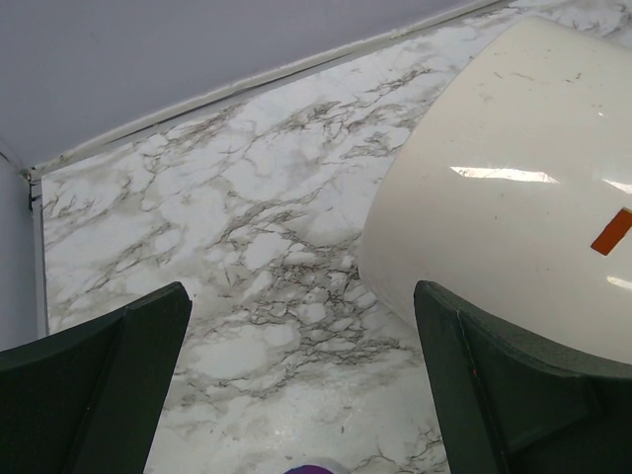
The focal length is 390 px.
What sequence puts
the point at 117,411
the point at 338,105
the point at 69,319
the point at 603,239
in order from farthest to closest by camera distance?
the point at 338,105, the point at 69,319, the point at 603,239, the point at 117,411

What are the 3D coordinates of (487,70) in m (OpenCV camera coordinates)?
(0.092, -0.094, 0.210)

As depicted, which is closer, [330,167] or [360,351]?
[360,351]

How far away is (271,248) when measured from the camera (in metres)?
0.455

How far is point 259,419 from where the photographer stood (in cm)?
37.3

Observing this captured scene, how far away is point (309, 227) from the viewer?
0.462 m

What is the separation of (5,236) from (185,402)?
1.100 ft

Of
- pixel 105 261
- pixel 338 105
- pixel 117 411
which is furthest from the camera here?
pixel 338 105

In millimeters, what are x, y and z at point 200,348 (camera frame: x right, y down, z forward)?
(-126, 113, 411)

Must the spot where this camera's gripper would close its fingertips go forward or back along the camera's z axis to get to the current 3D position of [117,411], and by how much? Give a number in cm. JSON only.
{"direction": "back", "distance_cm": 5.1}

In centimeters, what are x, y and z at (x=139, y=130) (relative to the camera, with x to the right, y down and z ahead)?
(-27.8, -17.2, 59.3)

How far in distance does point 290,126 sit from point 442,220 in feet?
1.238

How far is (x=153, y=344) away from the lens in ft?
0.392

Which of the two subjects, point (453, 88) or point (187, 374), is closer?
point (453, 88)

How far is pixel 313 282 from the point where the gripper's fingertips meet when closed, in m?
0.282

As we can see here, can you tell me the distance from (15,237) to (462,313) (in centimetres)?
60.0

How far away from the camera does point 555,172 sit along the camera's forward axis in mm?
182

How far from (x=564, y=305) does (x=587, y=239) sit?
32 mm

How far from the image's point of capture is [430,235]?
8.51 inches

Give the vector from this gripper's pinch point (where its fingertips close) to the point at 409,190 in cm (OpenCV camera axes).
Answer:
(5.7, -4.8, 6.7)

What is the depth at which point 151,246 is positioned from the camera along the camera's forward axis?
1.558 ft

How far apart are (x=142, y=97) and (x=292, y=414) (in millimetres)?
483

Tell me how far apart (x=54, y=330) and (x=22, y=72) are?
1.065ft

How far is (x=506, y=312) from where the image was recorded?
0.199 metres

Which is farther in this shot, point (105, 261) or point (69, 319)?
point (105, 261)

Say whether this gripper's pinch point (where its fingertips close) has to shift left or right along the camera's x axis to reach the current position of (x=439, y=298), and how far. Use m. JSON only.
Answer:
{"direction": "right", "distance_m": 0.045}

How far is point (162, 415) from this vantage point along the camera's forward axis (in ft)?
1.260
